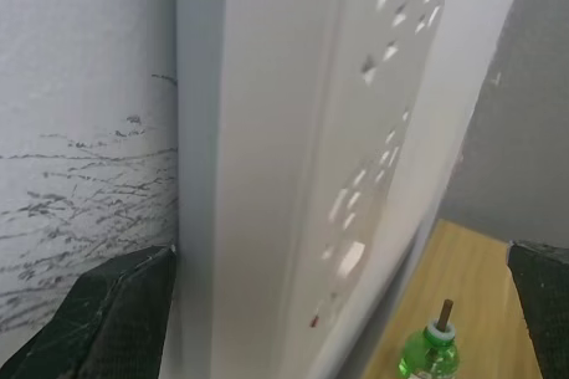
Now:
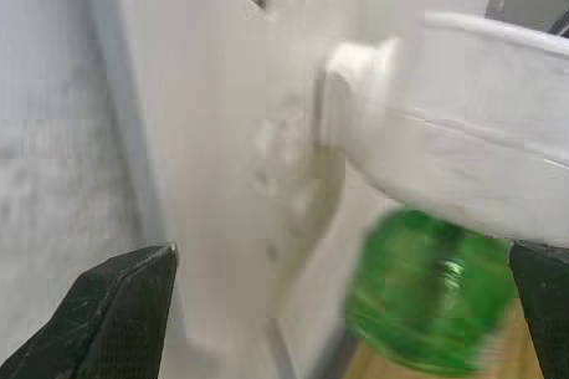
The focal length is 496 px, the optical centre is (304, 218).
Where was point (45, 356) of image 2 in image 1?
on the gripper
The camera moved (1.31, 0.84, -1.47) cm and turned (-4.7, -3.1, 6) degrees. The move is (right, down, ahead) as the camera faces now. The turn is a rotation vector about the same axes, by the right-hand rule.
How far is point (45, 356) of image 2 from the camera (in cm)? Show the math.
Match in image 1: it moves with the camera, so can't triangulate
Estimated depth: about 6.2 cm
